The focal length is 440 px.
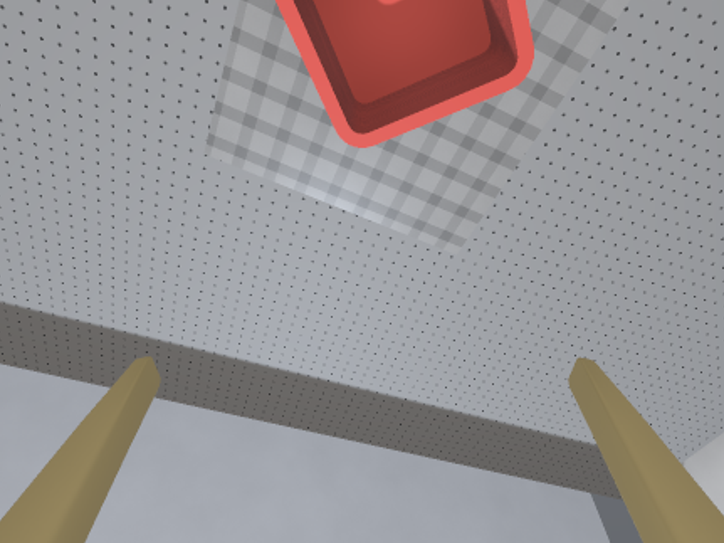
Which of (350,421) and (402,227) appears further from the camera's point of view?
(350,421)

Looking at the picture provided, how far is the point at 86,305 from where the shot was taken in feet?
1.351

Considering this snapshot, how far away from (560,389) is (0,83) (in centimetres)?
54.8

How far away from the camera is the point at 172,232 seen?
1.189 ft

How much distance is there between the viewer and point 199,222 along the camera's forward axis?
35.6cm

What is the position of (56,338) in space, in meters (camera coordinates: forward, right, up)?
(0.439, -0.307, -0.067)

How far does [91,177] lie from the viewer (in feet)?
1.100

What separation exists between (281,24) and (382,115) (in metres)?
0.088

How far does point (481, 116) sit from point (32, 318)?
0.448m

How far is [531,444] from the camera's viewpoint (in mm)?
522

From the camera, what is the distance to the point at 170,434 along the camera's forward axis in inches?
21.09

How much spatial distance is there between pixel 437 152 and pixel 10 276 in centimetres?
39.1

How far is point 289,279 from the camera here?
38.8 centimetres

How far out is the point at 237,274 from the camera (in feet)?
1.267

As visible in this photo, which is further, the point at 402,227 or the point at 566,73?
the point at 402,227

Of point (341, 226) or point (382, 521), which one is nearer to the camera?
point (341, 226)

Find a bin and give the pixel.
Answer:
(402, 29)

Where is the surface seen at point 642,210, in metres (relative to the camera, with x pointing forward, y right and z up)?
(0.339, 0.219, 0.047)
